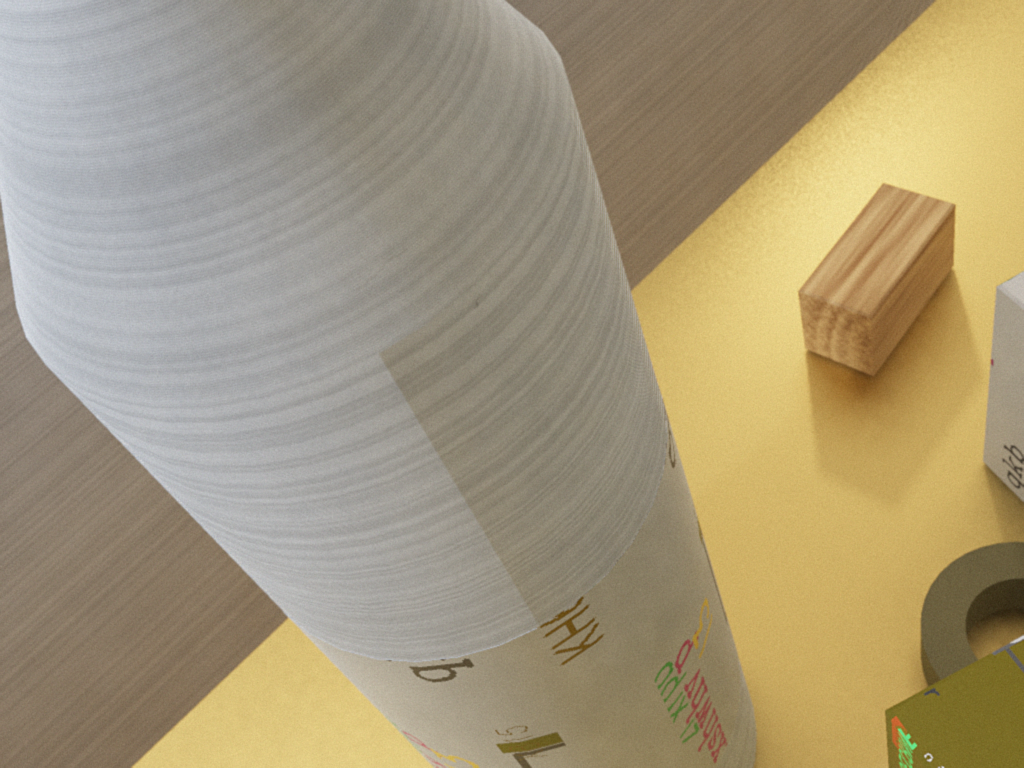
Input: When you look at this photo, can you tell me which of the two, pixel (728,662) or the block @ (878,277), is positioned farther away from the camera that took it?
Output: block @ (878,277)
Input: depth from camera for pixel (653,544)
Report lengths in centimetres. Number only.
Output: 21.0
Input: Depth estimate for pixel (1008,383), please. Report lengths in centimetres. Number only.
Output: 31.9
